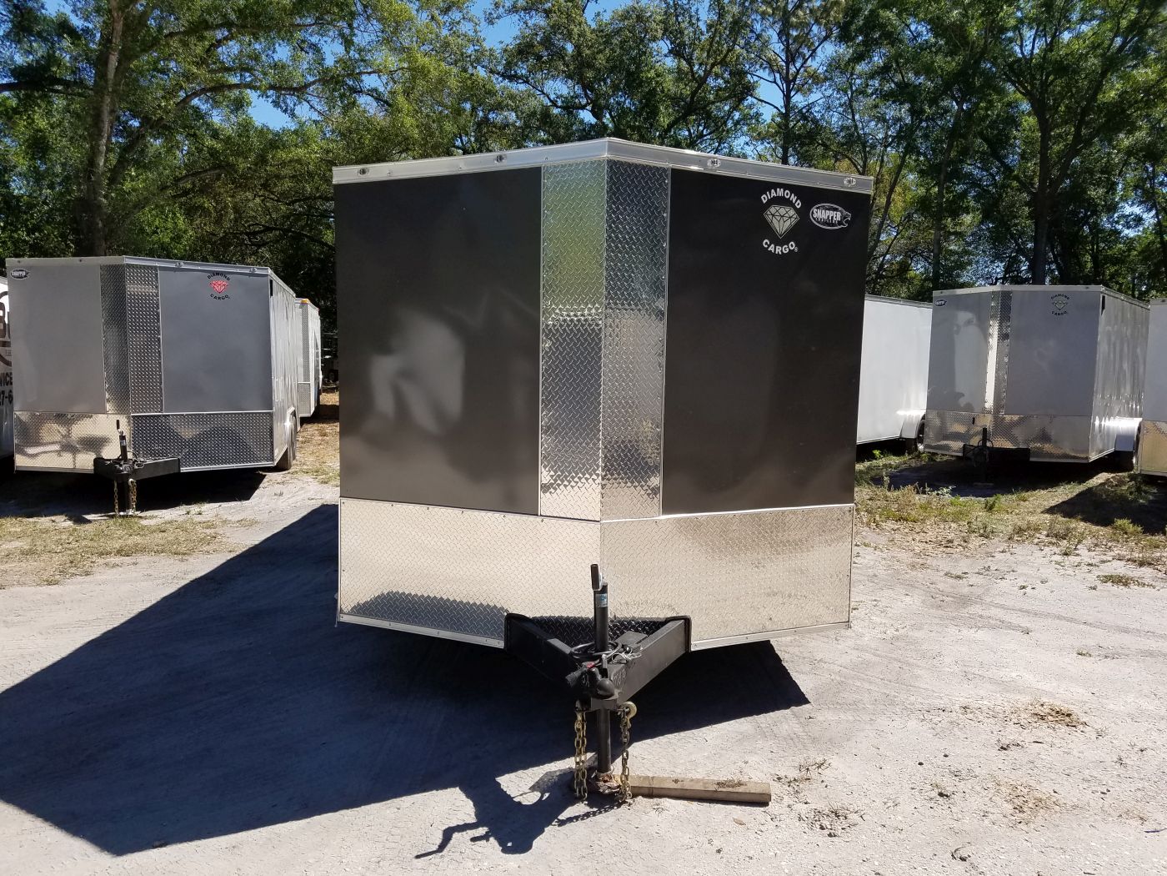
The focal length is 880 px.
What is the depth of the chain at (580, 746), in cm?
318.0
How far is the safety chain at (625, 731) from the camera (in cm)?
318.0
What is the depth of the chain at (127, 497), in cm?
842.0
